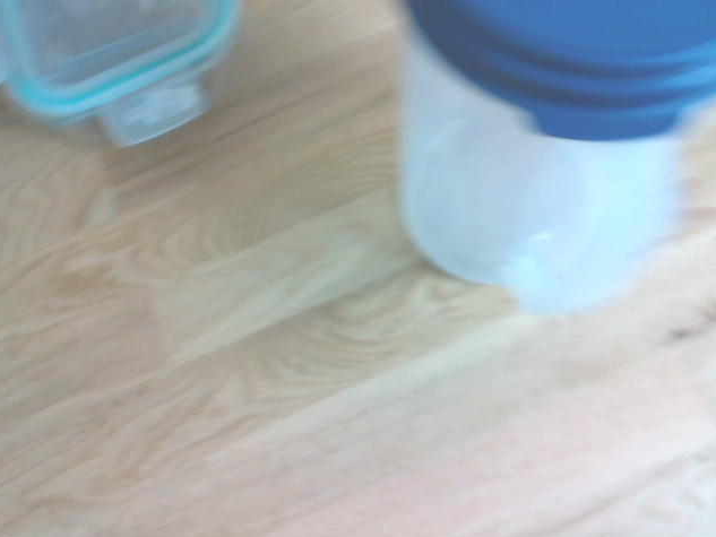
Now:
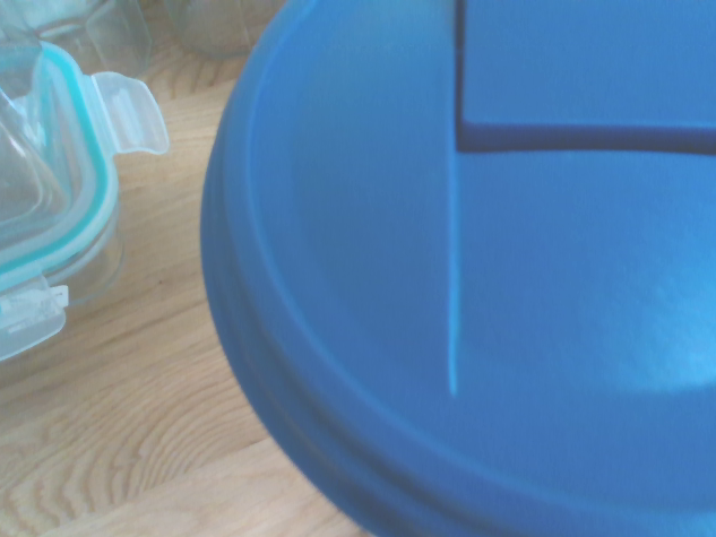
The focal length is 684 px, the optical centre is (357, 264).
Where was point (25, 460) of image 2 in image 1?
[171, 219]
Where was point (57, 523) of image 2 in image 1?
[198, 263]
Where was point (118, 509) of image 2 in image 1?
[244, 251]
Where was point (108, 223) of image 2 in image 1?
[229, 29]
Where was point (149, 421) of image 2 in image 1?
[261, 191]
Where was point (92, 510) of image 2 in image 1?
[223, 253]
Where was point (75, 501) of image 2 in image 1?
[212, 246]
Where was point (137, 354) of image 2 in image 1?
[246, 144]
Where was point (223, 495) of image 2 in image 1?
[321, 241]
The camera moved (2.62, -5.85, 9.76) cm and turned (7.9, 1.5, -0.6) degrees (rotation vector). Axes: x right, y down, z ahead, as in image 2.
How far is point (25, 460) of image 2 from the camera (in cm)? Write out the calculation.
In image 1: (171, 219)
Lens distortion: small
Without the rotation = (171, 219) rotated by (-7.9, -1.5, 0.6) degrees = (152, 311)
Disparity in y = 311 − 460 = -149 px
Pixels from centre = 311 − 264 = 47 px
Depth = (focal length × move down − pixels from centre × move ahead) ÷ disparity = (684 × (-5.85) − 47 × 9.76) ÷ (-149) = (-4001.4 − 458.72) ÷ (-149) = -4460.12 ÷ (-149) = 29.9 cm
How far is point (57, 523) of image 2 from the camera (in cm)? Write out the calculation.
In image 1: (198, 263)
Lens distortion: small
Without the rotation = (198, 263) rotated by (-7.9, -1.5, 0.6) degrees = (177, 356)
Disparity in y = 356 − 523 = -167 px
Pixels from centre = 356 − 264 = 92 px
Depth = (focal length × move down − pixels from centre × move ahead) ÷ disparity = (684 × (-5.85) − 92 × 9.76) ÷ (-167) = (-4001.4 − 897.92) ÷ (-167) = -4899.32 ÷ (-167) = 29.3 cm
